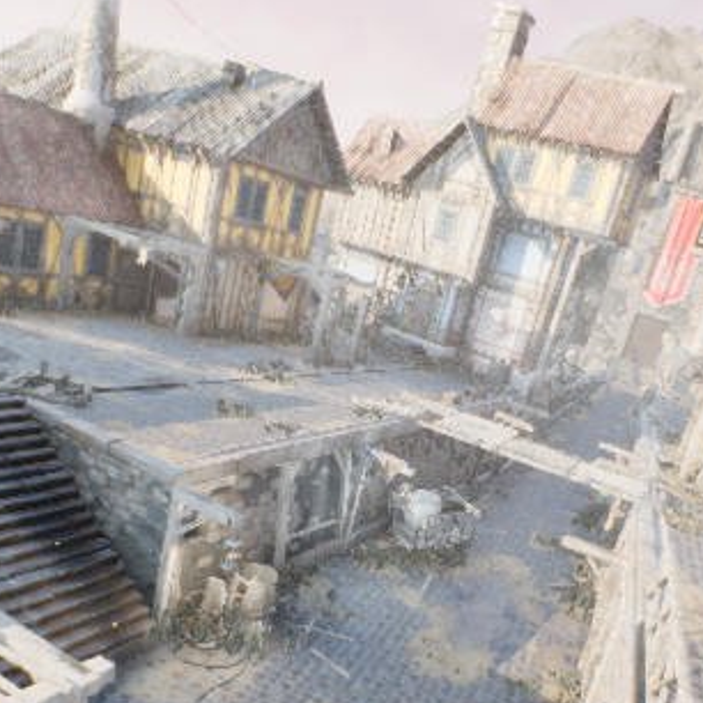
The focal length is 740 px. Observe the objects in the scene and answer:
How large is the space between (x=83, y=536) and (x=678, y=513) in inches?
576

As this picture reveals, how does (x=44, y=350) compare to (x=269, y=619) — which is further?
(x=44, y=350)

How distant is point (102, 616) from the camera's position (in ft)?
43.7

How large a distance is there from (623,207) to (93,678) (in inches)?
1101

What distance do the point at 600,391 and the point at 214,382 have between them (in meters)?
29.4

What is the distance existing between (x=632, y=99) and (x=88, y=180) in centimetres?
2057

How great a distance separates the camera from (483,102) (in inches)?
1343

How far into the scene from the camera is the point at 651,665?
9747 mm

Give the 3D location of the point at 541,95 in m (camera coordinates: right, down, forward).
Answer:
(7.86, -10.06, 32.02)

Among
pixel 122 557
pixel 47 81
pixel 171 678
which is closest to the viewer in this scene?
pixel 171 678

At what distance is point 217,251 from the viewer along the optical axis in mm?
26033

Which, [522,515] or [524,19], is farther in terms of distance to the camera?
[524,19]

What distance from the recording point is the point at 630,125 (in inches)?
1171

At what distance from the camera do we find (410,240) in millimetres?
33702

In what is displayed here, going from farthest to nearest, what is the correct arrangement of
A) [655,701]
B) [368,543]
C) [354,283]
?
1. [354,283]
2. [368,543]
3. [655,701]

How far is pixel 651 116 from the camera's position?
2980 cm

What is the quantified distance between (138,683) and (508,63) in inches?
1168

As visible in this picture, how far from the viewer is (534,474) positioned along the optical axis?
31.0 m

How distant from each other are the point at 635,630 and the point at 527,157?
23502mm

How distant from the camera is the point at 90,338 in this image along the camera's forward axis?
22.1 m

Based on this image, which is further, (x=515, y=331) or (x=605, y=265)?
(x=605, y=265)

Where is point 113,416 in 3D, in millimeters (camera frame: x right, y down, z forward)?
(-4949, 1495, 15883)

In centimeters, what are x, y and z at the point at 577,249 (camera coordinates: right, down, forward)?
(925, -391, 3052)
